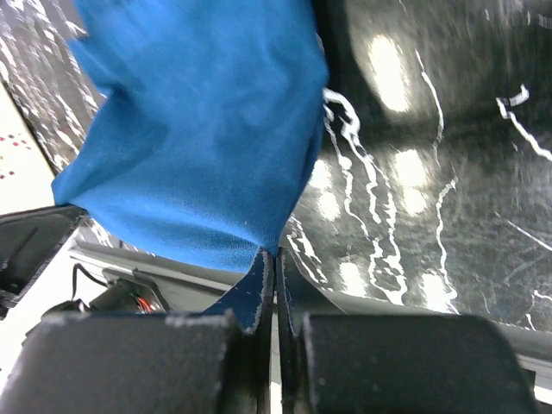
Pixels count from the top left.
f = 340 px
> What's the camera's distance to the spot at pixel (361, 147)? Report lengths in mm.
About 182 mm.
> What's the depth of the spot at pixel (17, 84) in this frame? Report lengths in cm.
44.1 cm.
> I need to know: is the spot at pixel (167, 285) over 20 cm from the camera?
yep
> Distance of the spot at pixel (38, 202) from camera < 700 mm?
yep
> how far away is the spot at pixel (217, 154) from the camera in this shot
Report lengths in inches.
It's about 7.9 in away.
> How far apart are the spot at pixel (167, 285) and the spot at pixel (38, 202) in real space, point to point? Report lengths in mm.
241 mm or so.
